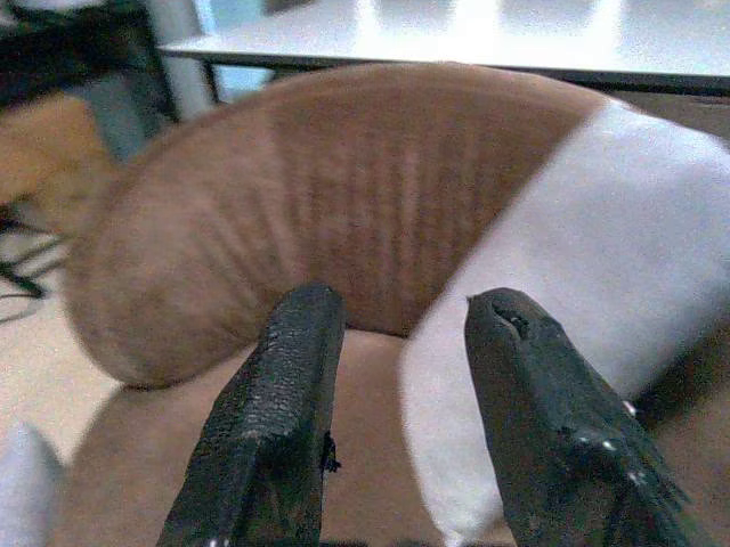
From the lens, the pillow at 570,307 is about 36.4 cm away.
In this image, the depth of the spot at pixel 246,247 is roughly 66.0 cm.
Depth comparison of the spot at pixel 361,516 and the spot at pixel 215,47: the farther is the spot at pixel 215,47.
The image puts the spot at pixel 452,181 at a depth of 60.0 cm.
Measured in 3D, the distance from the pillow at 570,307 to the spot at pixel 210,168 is 48.9 cm.
